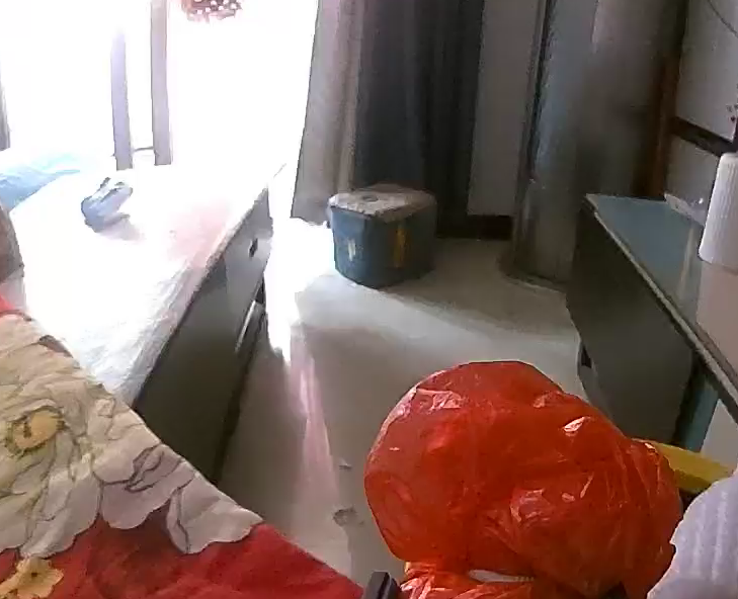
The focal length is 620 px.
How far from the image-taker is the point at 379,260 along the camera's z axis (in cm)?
186.6

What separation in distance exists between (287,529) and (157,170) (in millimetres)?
1068

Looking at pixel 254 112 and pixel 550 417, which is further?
pixel 254 112

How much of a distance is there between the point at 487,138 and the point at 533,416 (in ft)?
6.77

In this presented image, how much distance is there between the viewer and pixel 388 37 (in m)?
1.87

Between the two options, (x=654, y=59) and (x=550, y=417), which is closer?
(x=550, y=417)

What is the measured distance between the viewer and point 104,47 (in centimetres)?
221.5

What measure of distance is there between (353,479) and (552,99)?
1.24 m

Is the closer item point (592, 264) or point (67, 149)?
point (592, 264)

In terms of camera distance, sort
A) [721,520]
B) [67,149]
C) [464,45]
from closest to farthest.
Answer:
1. [721,520]
2. [464,45]
3. [67,149]

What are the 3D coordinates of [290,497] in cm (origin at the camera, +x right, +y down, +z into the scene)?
(-15.2, 35.3, 109.5)

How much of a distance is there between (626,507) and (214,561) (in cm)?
19.4

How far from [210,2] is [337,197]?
1.50 meters

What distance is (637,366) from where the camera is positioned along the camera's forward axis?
94.7cm

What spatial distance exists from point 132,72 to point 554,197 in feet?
5.54

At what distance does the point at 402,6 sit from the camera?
1818mm

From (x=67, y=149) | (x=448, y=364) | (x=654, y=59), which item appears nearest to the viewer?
(x=448, y=364)

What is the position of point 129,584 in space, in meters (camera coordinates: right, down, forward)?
(-0.108, 0.113, 0.233)

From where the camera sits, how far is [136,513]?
0.27 m

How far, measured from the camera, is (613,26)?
1560mm

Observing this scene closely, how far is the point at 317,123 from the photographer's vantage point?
2.02 metres

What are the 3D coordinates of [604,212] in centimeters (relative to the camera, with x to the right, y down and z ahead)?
(46.7, -19.0, 119.9)

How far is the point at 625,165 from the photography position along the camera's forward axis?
1.77 m
